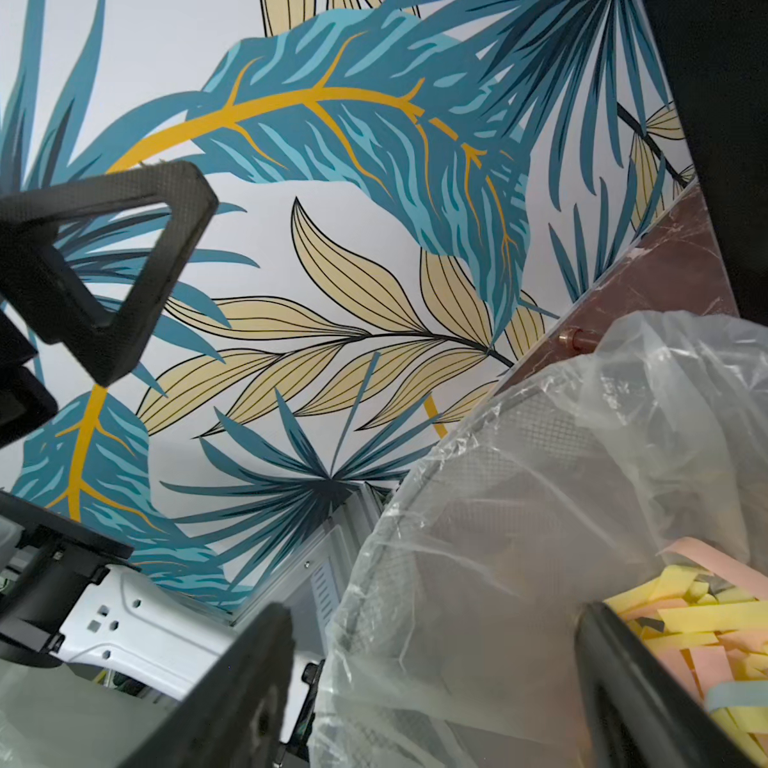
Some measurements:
The distance separating the strip near (735, 571) from the fingertips is 0.24 meters.
Distance from the fingertips to the yellow sticky note near (760, 614): 0.27 meters.
